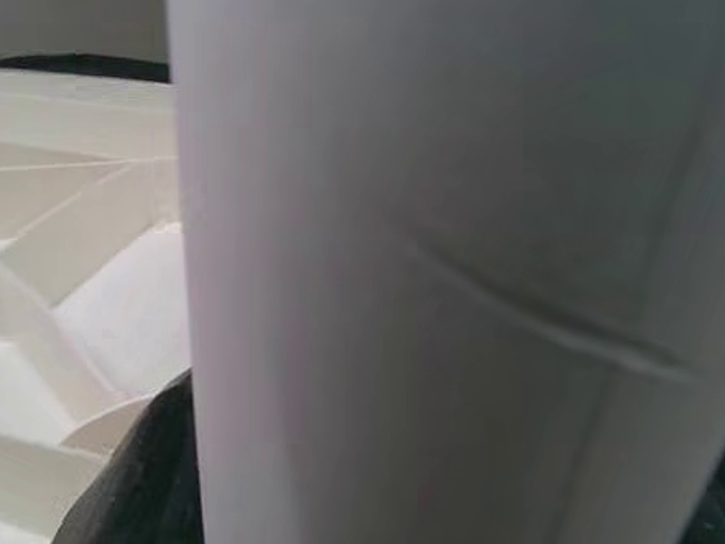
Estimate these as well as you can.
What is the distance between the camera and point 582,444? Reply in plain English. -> It's roughly 55 millimetres from the lens.
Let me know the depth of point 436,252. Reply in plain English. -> Close to 50 millimetres.
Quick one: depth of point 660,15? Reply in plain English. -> About 42 millimetres from the camera.
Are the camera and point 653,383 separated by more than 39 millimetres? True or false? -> true
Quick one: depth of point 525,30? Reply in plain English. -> Estimated at 43 millimetres.
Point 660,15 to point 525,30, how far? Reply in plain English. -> roughly 8 millimetres
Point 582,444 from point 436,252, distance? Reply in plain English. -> About 21 millimetres.
